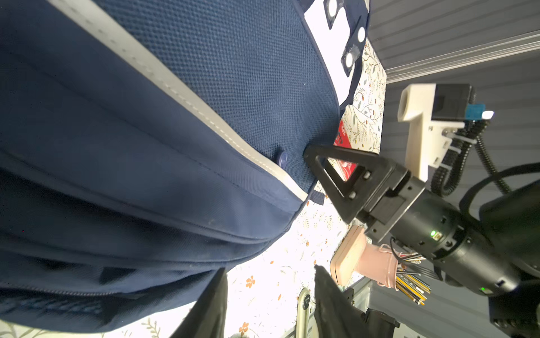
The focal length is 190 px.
What is the remaining forward travel for the fingers to reach the bag at (158, 99)? No need to be exact.
25 millimeters.
You're trying to reach the bag at (158, 99). Move left or right?
Left.
Looking through the gripper camera, what's the vertical distance between the gripper's aim line and the bag at (158, 99)? No need to be exact.
Up by 76 millimeters.
